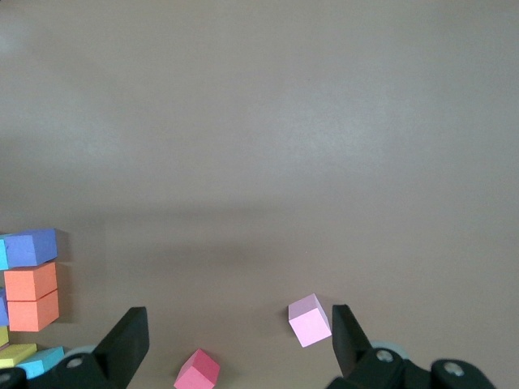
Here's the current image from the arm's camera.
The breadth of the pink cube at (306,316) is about 6.5 cm.
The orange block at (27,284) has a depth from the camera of 60.3 cm.
